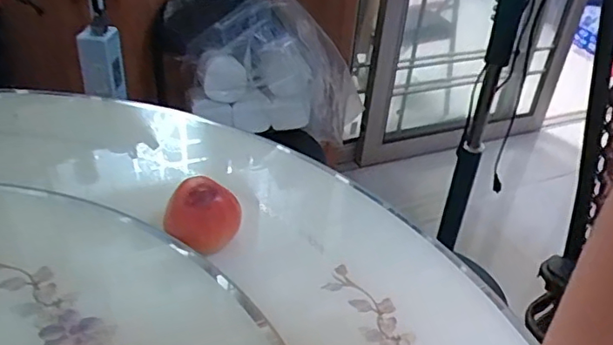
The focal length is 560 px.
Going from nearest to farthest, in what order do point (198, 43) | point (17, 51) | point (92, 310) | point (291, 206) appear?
point (92, 310) < point (17, 51) < point (198, 43) < point (291, 206)

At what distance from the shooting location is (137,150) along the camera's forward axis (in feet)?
4.95

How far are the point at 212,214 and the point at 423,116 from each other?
5.947ft

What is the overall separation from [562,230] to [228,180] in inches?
53.20

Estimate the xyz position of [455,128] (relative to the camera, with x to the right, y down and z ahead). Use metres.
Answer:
(0.572, -0.168, 2.150)

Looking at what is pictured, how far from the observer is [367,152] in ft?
6.73

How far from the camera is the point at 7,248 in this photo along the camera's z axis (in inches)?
20.66

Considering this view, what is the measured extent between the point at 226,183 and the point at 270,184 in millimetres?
145

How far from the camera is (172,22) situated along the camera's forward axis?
133.4cm

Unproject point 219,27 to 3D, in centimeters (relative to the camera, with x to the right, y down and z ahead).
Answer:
(-20.6, -34.4, 133.4)

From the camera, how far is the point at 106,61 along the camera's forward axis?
1.07m

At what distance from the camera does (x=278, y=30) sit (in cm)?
124.4

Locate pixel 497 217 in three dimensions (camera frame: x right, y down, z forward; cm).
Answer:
(72.3, 17.0, 212.4)

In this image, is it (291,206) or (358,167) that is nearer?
(291,206)

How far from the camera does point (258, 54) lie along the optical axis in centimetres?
124.6

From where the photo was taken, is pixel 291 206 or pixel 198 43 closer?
pixel 198 43

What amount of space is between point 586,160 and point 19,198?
75.8 cm

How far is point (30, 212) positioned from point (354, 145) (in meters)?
1.54

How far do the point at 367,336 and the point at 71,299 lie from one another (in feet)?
0.87

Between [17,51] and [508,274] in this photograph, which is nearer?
[17,51]

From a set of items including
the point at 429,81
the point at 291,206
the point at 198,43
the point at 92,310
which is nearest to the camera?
the point at 92,310

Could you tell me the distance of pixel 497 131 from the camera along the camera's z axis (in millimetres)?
1788

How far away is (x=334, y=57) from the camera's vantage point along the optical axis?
144.6cm
